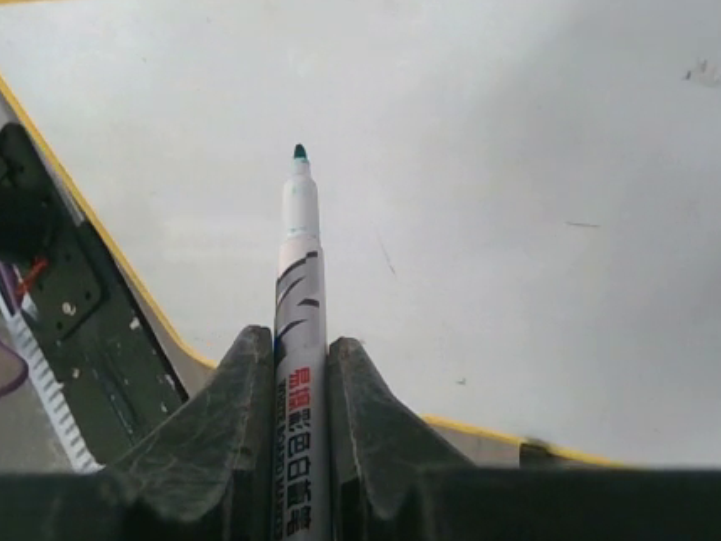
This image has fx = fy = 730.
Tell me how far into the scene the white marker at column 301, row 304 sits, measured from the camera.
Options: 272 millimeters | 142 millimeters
142 millimeters
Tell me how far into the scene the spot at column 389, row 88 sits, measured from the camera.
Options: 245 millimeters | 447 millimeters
245 millimeters
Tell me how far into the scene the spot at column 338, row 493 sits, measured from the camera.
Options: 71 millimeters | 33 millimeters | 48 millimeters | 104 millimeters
104 millimeters
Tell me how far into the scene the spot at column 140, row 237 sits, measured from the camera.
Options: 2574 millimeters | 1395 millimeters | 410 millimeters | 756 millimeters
410 millimeters
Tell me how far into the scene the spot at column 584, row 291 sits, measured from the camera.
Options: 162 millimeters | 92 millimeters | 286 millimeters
286 millimeters
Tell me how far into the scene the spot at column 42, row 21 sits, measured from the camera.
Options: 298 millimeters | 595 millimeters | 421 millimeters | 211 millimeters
298 millimeters
